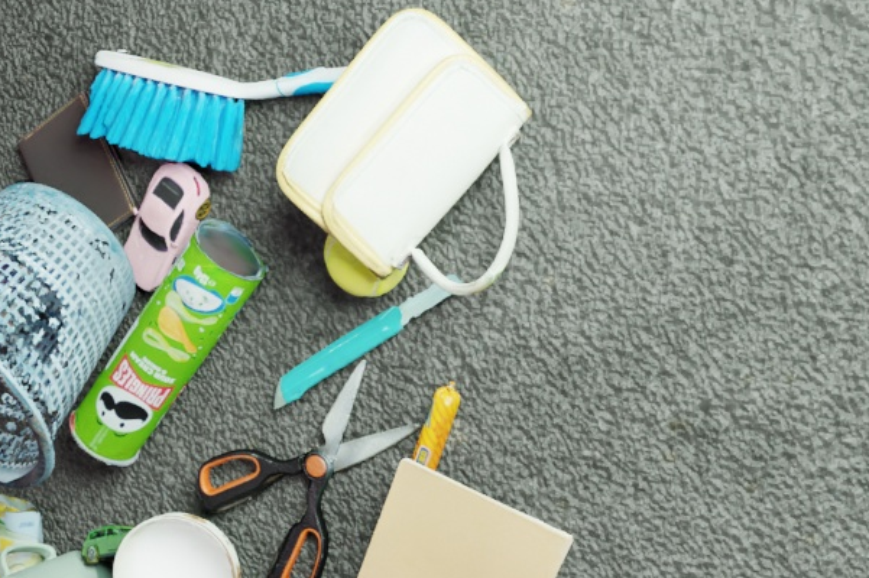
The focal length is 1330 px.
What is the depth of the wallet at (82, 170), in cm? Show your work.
Opposite edges: (49, 117), (115, 230)
Real size parallel to the image plane: about 11.7 cm
Size in pixels = sqrt((115 - 49)^2 + (230 - 117)^2) = 131 px
Depth = focal length * real size / size in pixels = 1330 * 11.7 / 131 = 118.8 cm
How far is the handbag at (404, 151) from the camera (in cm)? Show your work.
Opposite edges: (324, 93), (513, 249)
Real size parallel to the image plane: about 17.4 cm
Size in pixels = sqrt((513 - 324)^2 + (249 - 93)^2) = 245 px
Depth = focal length * real size / size in pixels = 1330 * 17.4 / 245 = 94.5 cm
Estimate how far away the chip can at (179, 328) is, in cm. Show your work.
Opposite edges: (243, 234), (91, 457)
Real size parallel to the image plane: about 23.3 cm
Size in pixels = sqrt((243 - 91)^2 + (457 - 234)^2) = 270 px
Depth = focal length * real size / size in pixels = 1330 * 23.3 / 270 = 114.8 cm
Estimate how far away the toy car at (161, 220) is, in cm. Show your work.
Opposite edges: (202, 174), (135, 282)
Real size parallel to the image plane: about 10.9 cm
Size in pixels = sqrt((202 - 135)^2 + (282 - 174)^2) = 127 px
Depth = focal length * real size / size in pixels = 1330 * 10.9 / 127 = 114.1 cm
